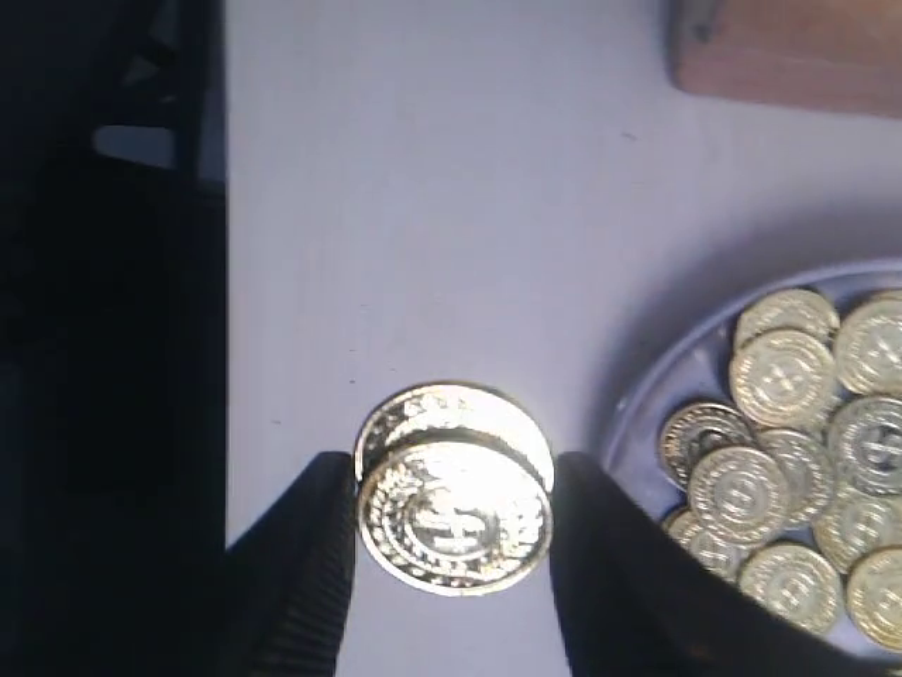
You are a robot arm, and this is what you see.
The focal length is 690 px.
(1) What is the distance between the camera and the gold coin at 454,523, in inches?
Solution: 4.5 inches
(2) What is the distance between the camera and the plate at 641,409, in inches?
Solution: 9.8 inches
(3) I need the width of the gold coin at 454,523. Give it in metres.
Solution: 0.032 metres
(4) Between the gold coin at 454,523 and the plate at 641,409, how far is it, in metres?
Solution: 0.151 metres
